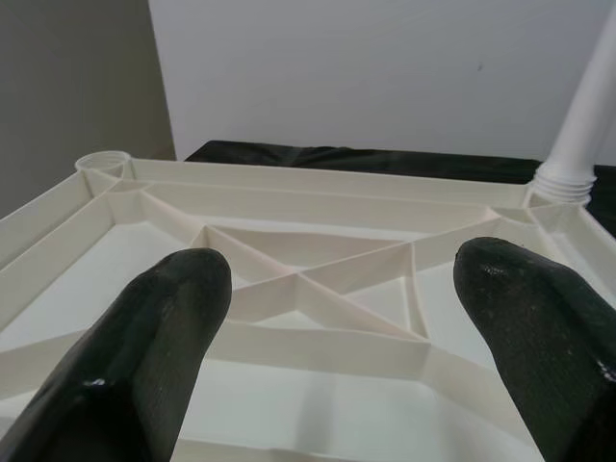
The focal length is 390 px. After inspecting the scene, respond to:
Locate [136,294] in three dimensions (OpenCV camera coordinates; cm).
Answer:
(-3.1, 1.1, 6.8)

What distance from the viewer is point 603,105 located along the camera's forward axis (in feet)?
1.170

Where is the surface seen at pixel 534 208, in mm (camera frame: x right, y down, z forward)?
(212, -21, 370)

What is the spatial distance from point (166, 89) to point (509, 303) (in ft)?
2.489

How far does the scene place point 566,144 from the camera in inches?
14.62

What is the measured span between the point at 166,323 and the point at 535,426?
0.068 meters

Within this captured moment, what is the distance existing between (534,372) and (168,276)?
70 millimetres

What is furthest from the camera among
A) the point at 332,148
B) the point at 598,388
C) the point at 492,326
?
the point at 332,148

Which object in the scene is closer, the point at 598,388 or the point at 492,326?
the point at 598,388

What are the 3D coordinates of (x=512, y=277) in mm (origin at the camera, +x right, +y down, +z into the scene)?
(40, 10, 78)

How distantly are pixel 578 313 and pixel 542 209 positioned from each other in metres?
0.359

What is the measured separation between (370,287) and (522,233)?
16.0 centimetres

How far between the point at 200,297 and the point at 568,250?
1.275ft

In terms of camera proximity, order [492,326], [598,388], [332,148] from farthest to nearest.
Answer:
[332,148] → [492,326] → [598,388]

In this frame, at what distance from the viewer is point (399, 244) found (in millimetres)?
282

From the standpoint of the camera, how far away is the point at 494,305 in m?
0.084

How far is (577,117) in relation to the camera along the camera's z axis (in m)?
0.362

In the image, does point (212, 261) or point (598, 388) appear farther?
point (212, 261)

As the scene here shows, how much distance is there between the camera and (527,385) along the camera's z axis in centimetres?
7.3

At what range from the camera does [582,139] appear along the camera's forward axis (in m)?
0.365

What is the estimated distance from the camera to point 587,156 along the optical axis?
37.1 centimetres

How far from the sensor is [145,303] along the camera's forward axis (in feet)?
0.215

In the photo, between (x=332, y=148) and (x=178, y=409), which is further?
(x=332, y=148)
